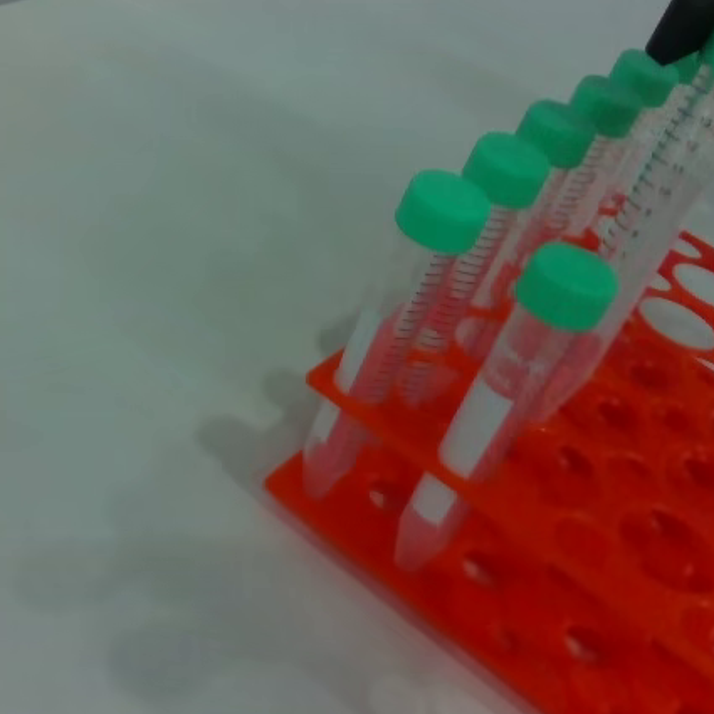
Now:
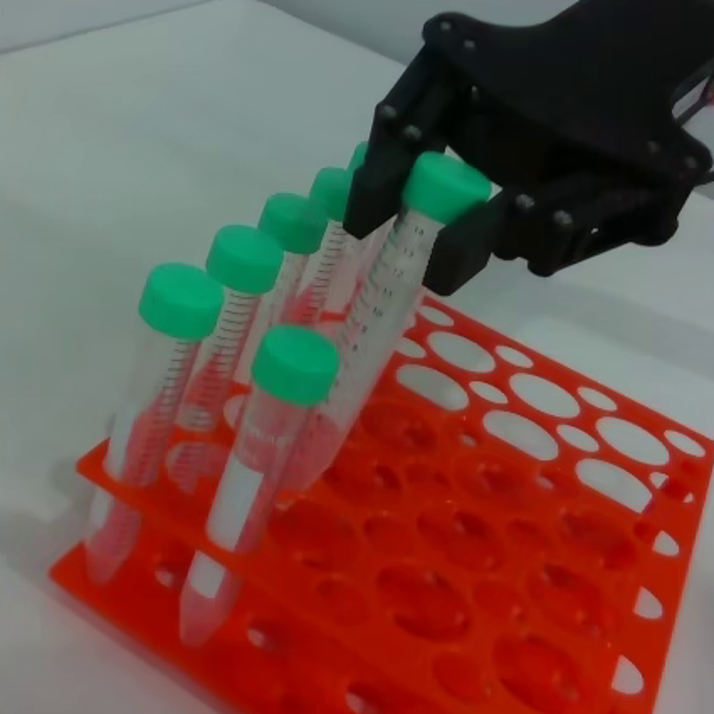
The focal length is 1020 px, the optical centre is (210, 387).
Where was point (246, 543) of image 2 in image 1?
[482, 471]
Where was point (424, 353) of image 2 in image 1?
[669, 286]
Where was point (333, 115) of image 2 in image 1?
[557, 26]
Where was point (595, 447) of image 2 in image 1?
out of view
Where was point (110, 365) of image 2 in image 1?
[321, 279]
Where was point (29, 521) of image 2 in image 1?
[242, 429]
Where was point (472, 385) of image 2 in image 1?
out of view
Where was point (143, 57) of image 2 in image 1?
out of view
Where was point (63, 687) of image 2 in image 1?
[276, 596]
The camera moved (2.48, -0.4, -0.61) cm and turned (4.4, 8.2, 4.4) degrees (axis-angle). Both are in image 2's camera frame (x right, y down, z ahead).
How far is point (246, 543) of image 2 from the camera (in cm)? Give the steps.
Match in image 1: (482, 471)
Lens distortion: small
Corrected for the turn = (482, 471) rotated by (-4.4, -8.2, -4.4) degrees = (341, 532)
Shift in x = 341 − 246 = 95 px
Pixels from centre = 341 − 210 = 131 px
Depth = (focal length × move right − pixels from centre × move ahead) ÷ shift = (1020 × 2.48 − 131 × (-0.61)) ÷ 95 = (2529.6 − (-79.91)) ÷ 95 = 2609.51 ÷ 95 = 27.5 cm
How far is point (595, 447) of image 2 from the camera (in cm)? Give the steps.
Match in image 1: out of view, so can't triangulate
Depth ≈ 40.2 cm
